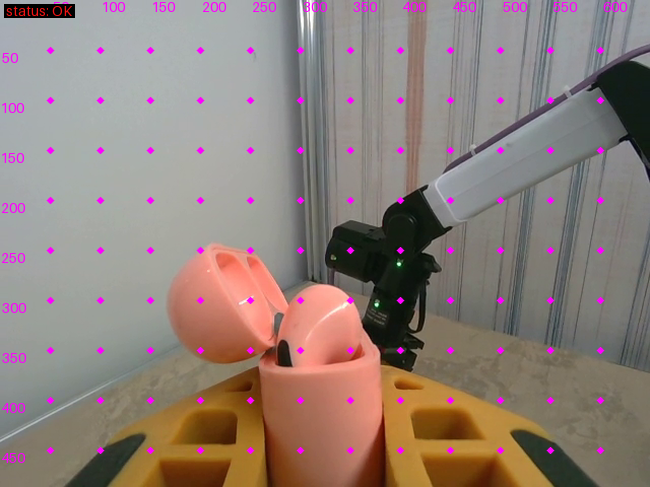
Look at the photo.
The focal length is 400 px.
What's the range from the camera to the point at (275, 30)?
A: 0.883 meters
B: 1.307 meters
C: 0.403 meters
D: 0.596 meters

A

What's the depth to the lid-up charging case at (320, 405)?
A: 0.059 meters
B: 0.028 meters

A

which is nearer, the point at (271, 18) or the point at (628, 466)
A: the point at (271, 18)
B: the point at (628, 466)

B

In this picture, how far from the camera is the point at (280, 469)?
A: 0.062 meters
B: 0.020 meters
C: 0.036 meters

A

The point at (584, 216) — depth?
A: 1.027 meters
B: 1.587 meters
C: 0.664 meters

C

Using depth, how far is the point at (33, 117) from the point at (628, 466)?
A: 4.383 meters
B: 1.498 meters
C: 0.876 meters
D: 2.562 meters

C

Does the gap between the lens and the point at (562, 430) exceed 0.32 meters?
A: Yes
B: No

A

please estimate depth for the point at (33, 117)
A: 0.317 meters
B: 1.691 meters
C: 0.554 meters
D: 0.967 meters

C

